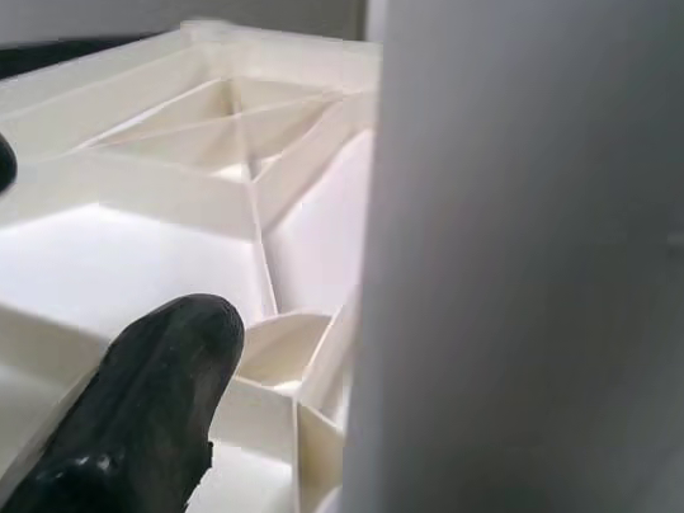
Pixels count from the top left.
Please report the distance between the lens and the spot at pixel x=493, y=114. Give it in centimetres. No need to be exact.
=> 7 centimeters
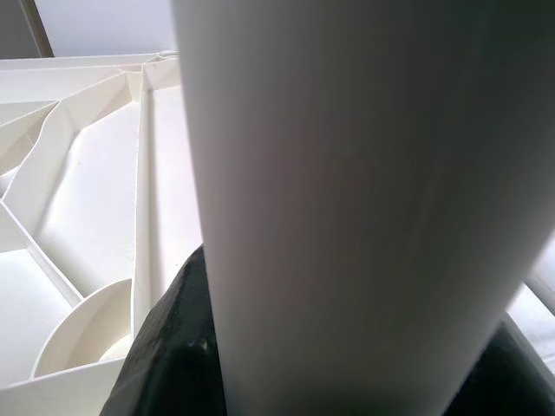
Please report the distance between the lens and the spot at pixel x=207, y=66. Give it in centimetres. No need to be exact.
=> 5 centimeters
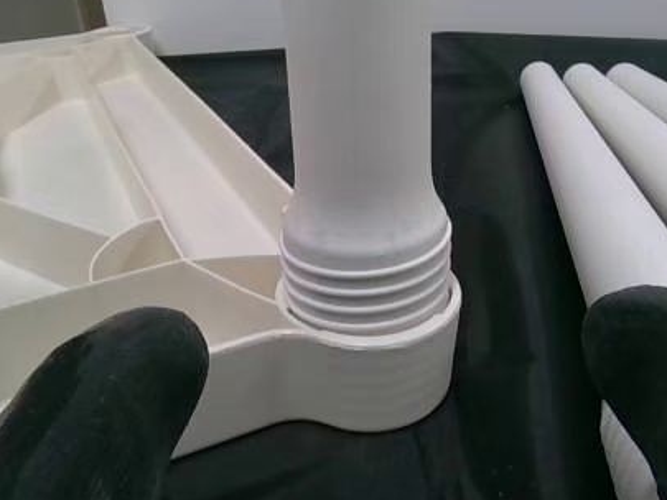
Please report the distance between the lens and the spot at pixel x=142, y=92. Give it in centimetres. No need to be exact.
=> 53 centimeters
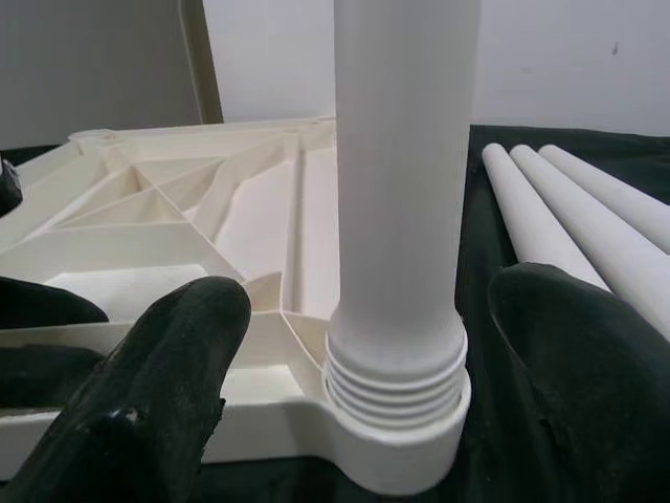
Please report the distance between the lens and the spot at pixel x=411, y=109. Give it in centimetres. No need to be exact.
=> 9 centimeters
